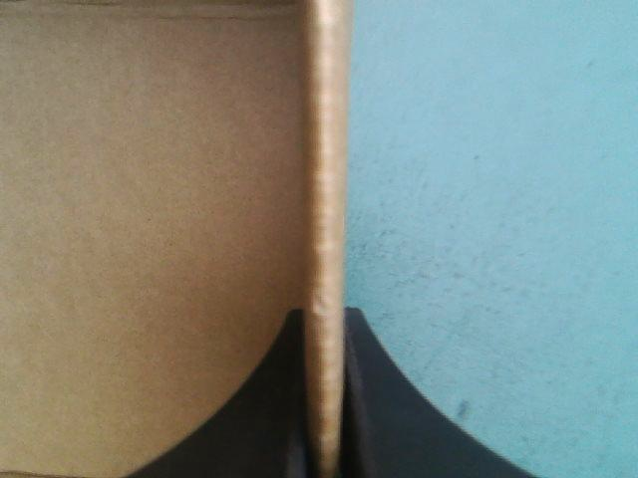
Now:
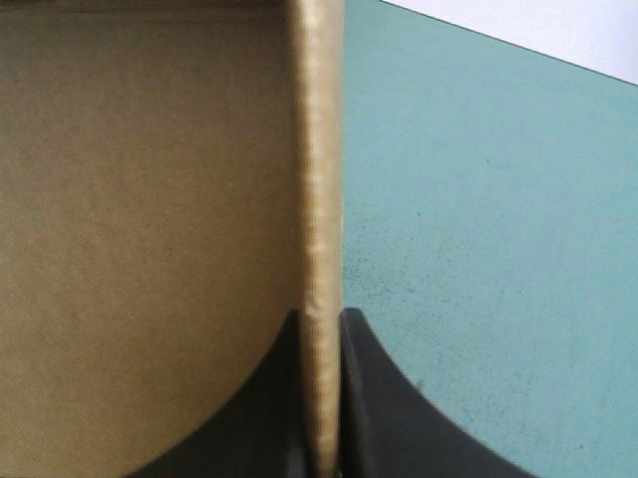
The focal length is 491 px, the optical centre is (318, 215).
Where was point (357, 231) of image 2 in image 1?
[381, 186]
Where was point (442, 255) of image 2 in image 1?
[509, 220]
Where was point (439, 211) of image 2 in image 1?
[507, 151]
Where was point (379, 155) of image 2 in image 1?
[416, 63]
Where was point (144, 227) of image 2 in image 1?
out of view
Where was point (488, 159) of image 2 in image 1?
[590, 64]
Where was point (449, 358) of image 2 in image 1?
[514, 372]
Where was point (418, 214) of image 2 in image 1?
[475, 157]
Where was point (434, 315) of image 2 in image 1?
[494, 310]
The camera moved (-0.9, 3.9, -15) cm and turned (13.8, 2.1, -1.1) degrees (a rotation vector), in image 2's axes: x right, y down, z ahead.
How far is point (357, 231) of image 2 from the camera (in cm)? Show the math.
Same point in image 1: (381, 186)
Lens distortion: small
With the camera's turn undone = (381, 186) rotated by (-13.8, -2.1, 1.1) degrees = (363, 306)
Shift in y = 306 − 231 = 75 px
Pixels from centre = 306 − 215 = 91 px
Depth = (focal length × move down − pixels from centre × move ahead) / shift = (491 × 3.9 − 91 × (-15)) / 75 = (1914.9 − (-1365)) / 75 = 3279.9 / 75 = 43.7 cm
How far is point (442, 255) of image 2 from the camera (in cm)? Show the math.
Same point in image 1: (509, 220)
Lens distortion: small
With the camera's turn undone = (509, 220) rotated by (-13.8, -2.1, 1.1) degrees = (493, 344)
Shift in y = 344 − 255 = 89 px
Pixels from centre = 344 − 215 = 129 px
Depth = (focal length × move down − pixels from centre × move ahead) / shift = (491 × 3.9 − 129 × (-15)) / 89 = (1914.9 − (-1935)) / 89 = 3849.9 / 89 = 43.3 cm
